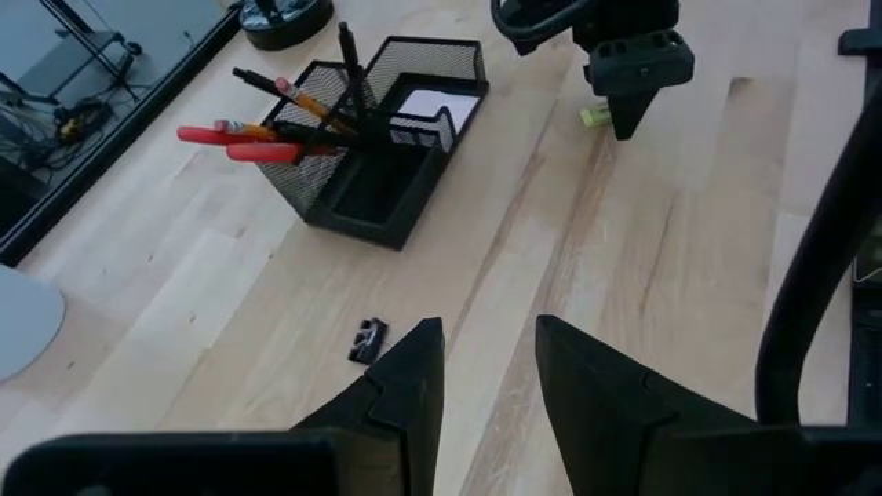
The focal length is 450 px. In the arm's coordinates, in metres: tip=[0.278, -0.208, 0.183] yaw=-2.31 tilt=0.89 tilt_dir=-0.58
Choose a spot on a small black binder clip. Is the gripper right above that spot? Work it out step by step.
Small black binder clip: at (370, 338)
Spot straight below the gripper: (521, 439)
Error right in the image ~ -0.104 m
Error up in the image ~ 0.071 m
Image right, in the arm's axes = (cos(yaw), sin(yaw)) = (cos(-2.31), sin(-2.31)) = (-0.674, -0.739)
Image up, in the arm's axes = (-sin(yaw), cos(yaw)) = (0.739, -0.674)
Move = error right * image right + error up * image up = -0.104 * (-0.674, -0.739) + 0.071 * (0.739, -0.674) = (0.123, 0.029) m
Goal = tip + move = (0.278, -0.208) + (0.123, 0.029) = (0.401, -0.179) m
Length of the move = sqrt(0.123**2 + 0.029**2) = 0.126 m
Lined up (within 0.02 m)? 0.126 >= 0.02, so no
